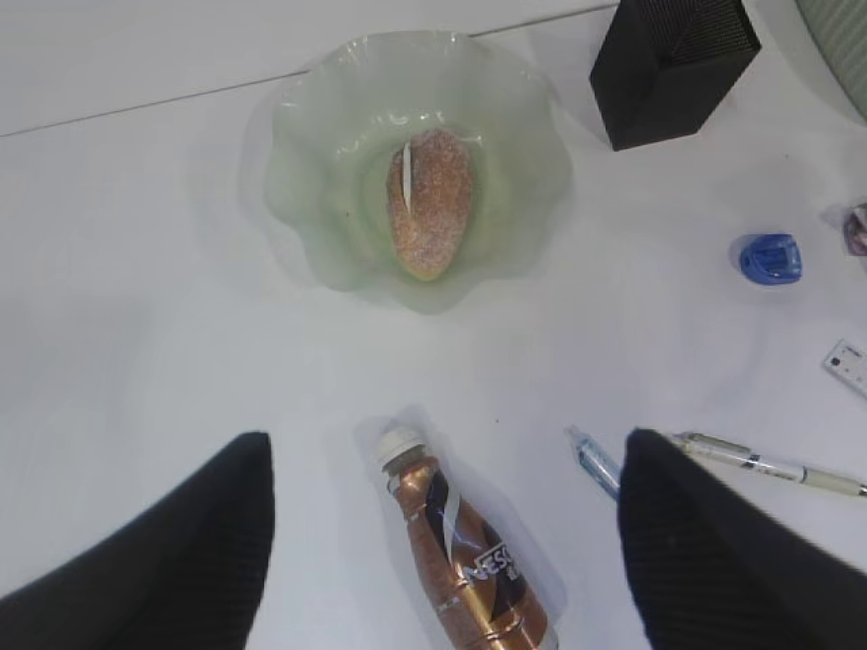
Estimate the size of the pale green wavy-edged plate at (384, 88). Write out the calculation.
Real span ~ 20.9 cm
Edge pixels: (273, 129), (555, 203)
Apparent span = sqrt((555 - 273)**2 + (203 - 129)**2) = 292 px
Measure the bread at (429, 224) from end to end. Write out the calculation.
Real span ~ 10.9 cm
Edge pixels: (429, 130), (429, 280)
Apparent span = 280 - 130 = 150 px
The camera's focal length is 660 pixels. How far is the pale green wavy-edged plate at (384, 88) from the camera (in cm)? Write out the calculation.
Depth = focal length * real span / apparent span = 660 * 20.9 / 292 = 47.2 cm
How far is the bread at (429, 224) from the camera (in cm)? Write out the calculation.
Depth = focal length * real span / apparent span = 660 * 10.9 / 150 = 48.0 cm
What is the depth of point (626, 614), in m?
0.441
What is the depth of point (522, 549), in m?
0.451
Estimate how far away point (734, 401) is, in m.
0.483
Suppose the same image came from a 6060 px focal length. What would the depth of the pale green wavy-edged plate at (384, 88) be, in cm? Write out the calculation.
Depth = focal length * real span / apparent span = 6060 * 20.9 / 292 = 433.7 cm
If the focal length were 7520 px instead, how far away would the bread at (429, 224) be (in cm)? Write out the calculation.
Depth = focal length * real span / apparent span = 7520 * 10.9 / 150 = 546.5 cm
